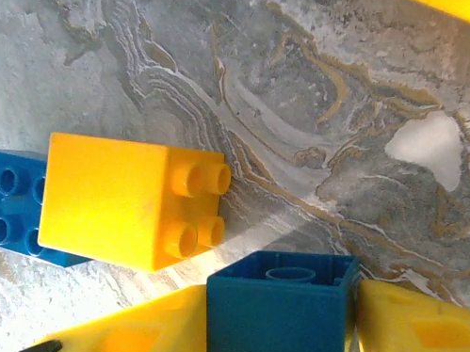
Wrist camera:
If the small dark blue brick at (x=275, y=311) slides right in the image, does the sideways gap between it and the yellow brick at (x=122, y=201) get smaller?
no
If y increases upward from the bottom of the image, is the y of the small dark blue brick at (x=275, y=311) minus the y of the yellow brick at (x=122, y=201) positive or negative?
negative
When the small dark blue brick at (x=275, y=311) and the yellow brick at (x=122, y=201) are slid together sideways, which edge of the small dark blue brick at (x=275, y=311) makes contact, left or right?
left
